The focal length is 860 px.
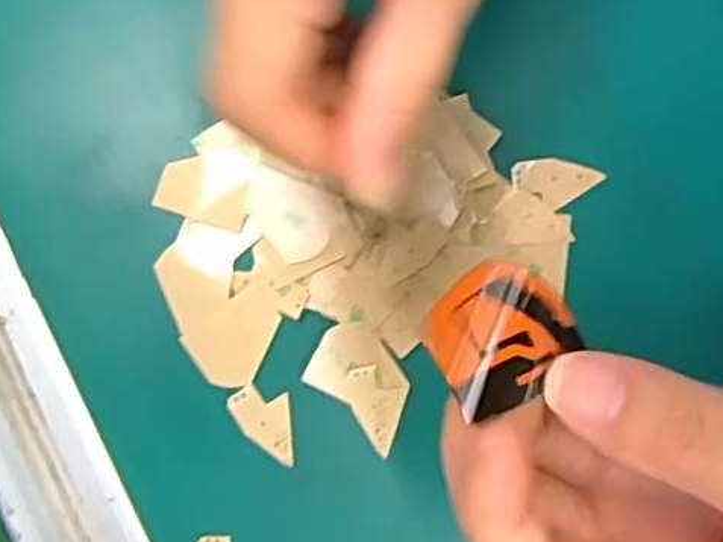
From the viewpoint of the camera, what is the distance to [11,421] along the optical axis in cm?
26.0

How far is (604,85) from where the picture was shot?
270 mm

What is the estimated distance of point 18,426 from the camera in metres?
0.260

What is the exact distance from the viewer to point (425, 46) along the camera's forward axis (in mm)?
189

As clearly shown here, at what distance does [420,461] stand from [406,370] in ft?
0.090

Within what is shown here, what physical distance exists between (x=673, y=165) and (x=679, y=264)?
1.18 inches

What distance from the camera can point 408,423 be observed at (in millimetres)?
260

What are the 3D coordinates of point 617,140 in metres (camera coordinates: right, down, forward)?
(0.078, -0.040, 0.269)

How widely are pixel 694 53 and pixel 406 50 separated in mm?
125

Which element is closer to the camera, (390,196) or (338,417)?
(390,196)

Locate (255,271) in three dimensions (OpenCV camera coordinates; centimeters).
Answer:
(-3.2, 0.0, 26.2)

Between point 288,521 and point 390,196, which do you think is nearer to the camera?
point 390,196

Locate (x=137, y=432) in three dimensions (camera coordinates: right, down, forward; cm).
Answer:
(-6.9, 4.9, 25.9)

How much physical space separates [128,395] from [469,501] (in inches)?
5.01

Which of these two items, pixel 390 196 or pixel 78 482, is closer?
pixel 390 196

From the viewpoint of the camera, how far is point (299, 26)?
176 millimetres

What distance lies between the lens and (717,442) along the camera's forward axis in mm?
162

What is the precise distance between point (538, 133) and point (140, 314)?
0.441 ft

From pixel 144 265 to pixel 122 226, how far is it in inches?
0.57

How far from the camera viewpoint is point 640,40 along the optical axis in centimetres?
27.0

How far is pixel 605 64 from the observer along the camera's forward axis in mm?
270
